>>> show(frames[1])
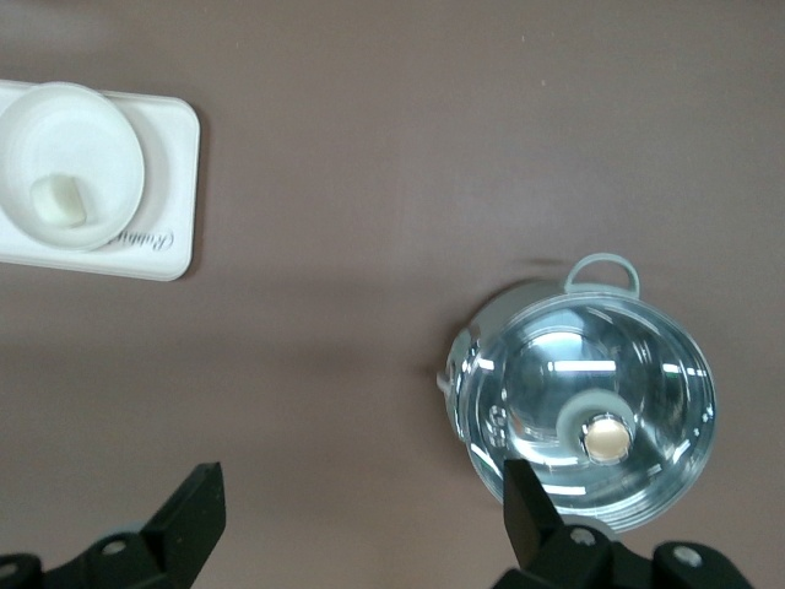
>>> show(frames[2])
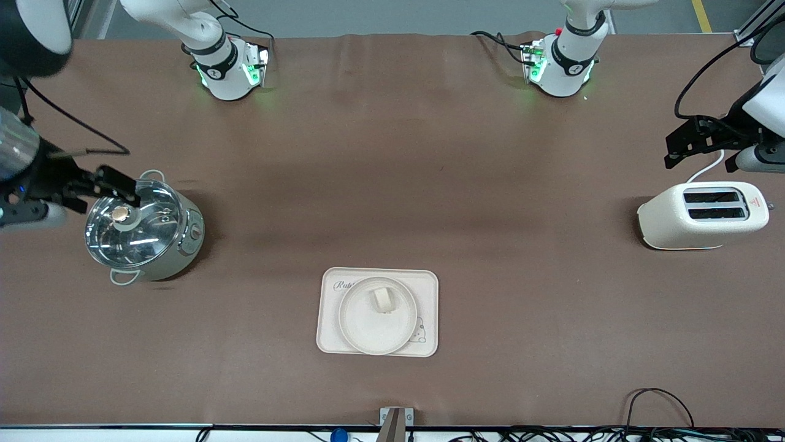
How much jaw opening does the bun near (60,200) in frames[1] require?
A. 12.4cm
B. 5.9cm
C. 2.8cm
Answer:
B
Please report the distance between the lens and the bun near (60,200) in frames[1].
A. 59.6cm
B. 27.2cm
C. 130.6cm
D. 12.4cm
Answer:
A
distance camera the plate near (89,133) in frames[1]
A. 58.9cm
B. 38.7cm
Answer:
A
